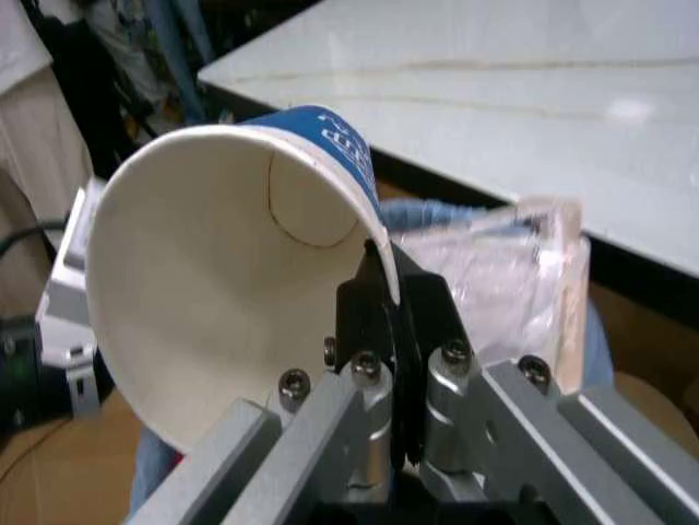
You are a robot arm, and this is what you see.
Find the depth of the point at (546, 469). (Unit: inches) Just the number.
2.5
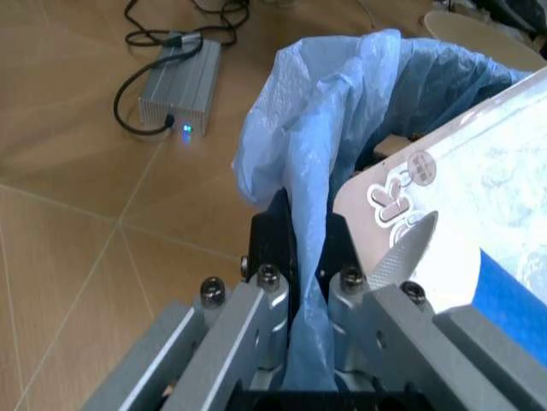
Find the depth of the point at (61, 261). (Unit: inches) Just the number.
15.4
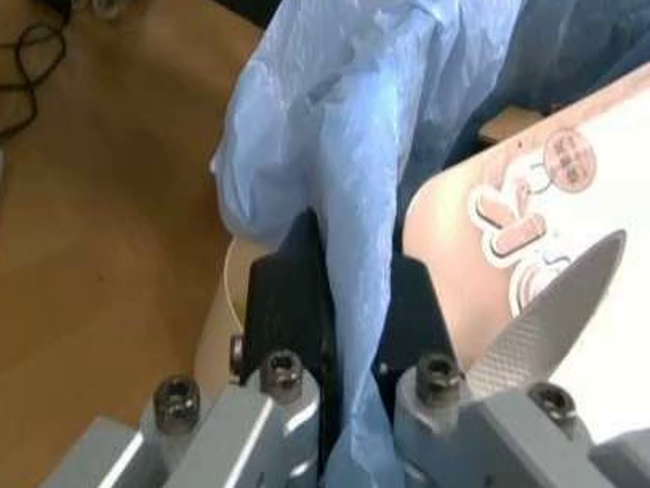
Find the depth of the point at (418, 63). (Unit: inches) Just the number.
4.9
